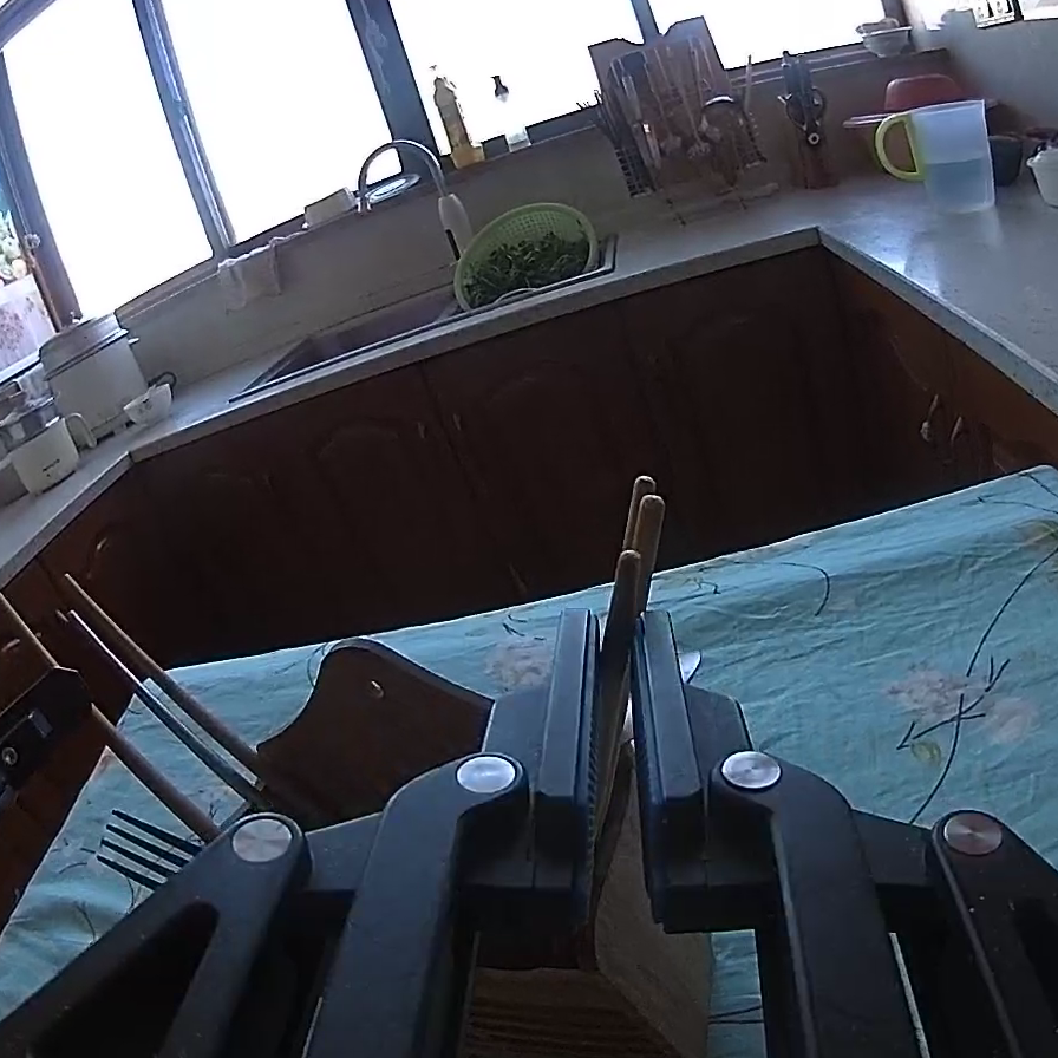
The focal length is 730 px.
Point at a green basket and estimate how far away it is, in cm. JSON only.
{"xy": [533, 221], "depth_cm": 146.9}
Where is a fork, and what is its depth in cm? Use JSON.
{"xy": [132, 844], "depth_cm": 35.4}
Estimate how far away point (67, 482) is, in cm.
122.6
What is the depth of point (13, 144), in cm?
161.1
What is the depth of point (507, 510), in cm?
137.5
